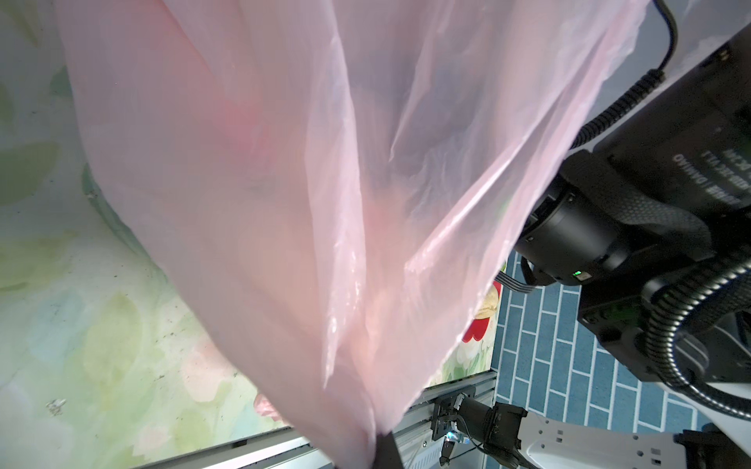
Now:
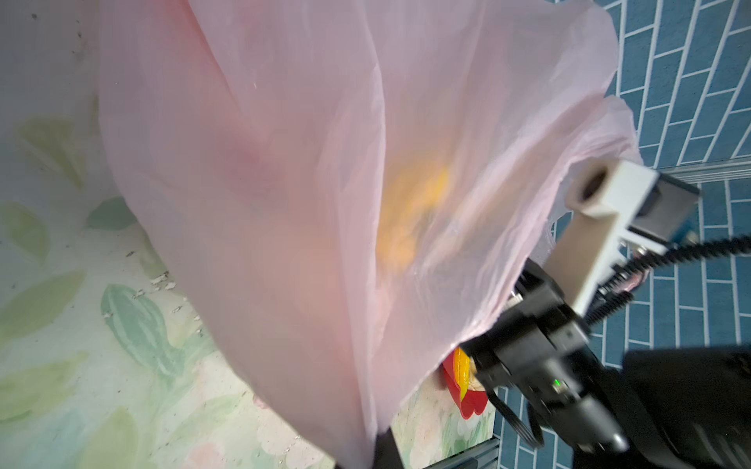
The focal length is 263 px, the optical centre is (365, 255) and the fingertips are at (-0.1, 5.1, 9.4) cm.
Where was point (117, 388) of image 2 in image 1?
[113, 272]
